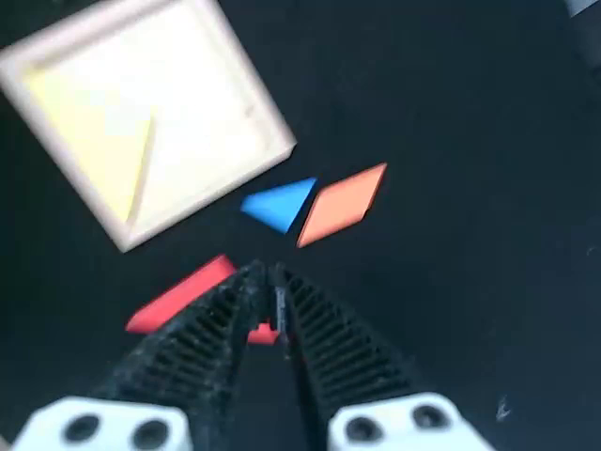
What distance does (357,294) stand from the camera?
1.006 feet

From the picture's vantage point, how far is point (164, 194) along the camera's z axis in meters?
0.26

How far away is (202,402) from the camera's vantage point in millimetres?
81

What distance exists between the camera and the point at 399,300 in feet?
1.04

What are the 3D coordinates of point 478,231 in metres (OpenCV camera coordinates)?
(0.140, 0.010, 0.327)

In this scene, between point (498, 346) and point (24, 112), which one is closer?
point (24, 112)

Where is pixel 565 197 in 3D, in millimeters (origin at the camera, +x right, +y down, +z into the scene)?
(219, -17, 346)

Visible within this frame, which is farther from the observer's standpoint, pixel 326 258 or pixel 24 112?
pixel 326 258

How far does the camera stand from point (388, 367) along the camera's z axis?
91 millimetres

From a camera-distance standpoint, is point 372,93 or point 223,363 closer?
point 223,363

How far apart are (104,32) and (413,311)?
27.5 centimetres

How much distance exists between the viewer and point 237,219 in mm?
275

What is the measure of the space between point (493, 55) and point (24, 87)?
0.999ft

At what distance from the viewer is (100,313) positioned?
0.853ft

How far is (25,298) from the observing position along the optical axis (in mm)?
248

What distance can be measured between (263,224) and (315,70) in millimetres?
105

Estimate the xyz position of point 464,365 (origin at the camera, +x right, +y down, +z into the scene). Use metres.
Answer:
(0.135, 0.116, 0.341)

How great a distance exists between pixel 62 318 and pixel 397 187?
0.23 meters

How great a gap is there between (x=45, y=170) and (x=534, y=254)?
1.160 feet

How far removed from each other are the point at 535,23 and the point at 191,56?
253mm

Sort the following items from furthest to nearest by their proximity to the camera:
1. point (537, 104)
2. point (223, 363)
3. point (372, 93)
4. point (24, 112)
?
point (537, 104) → point (372, 93) → point (24, 112) → point (223, 363)

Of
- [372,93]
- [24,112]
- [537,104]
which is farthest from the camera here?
[537,104]

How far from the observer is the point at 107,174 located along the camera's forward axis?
0.818ft
